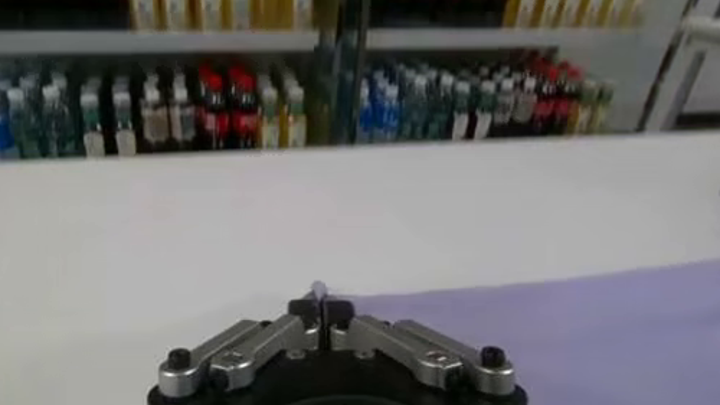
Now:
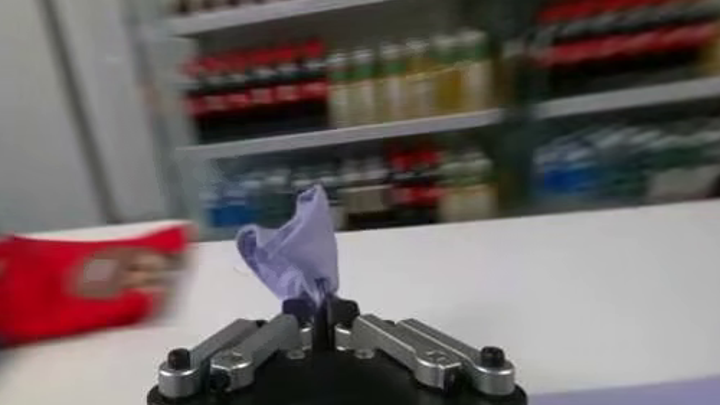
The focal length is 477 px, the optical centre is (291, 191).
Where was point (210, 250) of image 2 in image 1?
out of view
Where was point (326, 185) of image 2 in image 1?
[121, 104]
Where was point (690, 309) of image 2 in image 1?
[588, 277]
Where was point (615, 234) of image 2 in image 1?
[479, 174]
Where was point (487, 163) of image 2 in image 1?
[302, 93]
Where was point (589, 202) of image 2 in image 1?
[397, 142]
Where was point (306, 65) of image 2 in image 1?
out of view
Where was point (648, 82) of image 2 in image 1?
[459, 25]
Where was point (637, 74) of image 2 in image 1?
[451, 15]
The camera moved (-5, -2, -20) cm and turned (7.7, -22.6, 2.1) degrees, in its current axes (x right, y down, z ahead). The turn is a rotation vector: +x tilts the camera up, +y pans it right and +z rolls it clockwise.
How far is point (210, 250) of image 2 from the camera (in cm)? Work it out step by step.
Same point in image 1: out of view, so can't triangulate
Depth by eye: about 61.2 cm
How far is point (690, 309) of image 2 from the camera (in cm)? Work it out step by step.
Same point in image 1: (588, 277)
Lens distortion: small
Without the rotation = (588, 277) rotated by (-7.7, 22.6, -2.1) degrees = (994, 384)
Disparity in x = 994 - 690 = 304 px
Pixels from centre = 994 - 291 = 703 px
Depth = (focal length * move right - pixels from centre * move ahead) / disparity = (477 * (-5) - 703 * (-20)) / 304 = (-2385 - (-14060)) / 304 = 11675 / 304 = 38.4 cm
